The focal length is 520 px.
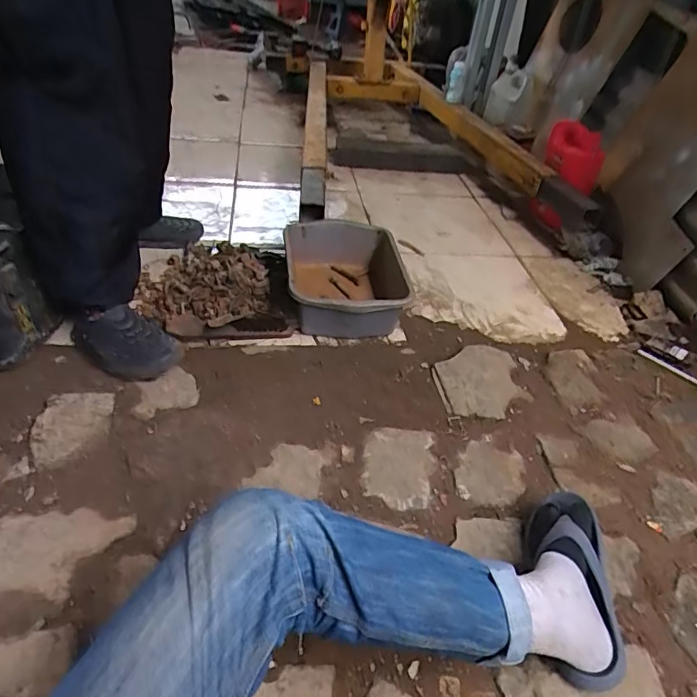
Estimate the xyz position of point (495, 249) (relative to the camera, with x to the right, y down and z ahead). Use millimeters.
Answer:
(413, -278, 1447)

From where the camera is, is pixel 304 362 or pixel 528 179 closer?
pixel 304 362

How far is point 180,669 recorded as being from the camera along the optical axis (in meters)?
0.391

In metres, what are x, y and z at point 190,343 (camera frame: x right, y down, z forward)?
(-0.317, -0.010, 1.030)

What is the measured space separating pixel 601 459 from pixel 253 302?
748mm

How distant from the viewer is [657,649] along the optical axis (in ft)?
2.180

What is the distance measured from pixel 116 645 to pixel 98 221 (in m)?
0.630

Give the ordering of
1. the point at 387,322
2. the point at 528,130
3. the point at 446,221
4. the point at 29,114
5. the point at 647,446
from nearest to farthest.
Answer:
the point at 29,114 < the point at 647,446 < the point at 387,322 < the point at 446,221 < the point at 528,130

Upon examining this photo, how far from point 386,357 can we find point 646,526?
1.773 ft

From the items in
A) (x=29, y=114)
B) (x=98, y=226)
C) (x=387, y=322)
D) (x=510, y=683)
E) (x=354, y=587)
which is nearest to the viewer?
(x=354, y=587)

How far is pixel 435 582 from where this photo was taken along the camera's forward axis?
538mm

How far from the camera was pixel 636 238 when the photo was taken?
134.9 centimetres

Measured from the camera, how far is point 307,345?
1096 millimetres

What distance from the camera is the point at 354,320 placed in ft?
3.457

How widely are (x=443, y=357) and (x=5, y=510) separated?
0.804 meters

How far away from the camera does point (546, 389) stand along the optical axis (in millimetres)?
1017

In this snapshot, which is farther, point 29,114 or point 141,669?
point 29,114

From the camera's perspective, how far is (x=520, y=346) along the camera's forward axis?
114.5cm

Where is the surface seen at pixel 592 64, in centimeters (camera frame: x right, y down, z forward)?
(74.3, -86.5, 157.1)

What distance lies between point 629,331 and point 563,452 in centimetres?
47.2

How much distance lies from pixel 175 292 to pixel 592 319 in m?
0.970

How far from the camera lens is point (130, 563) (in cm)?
68.1
